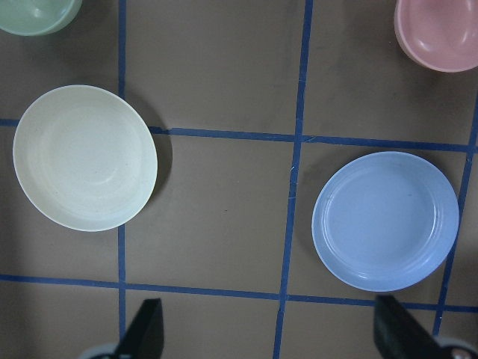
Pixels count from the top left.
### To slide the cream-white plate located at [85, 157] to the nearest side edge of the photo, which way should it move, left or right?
Left.

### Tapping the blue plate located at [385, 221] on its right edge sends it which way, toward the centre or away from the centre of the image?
Toward the centre.

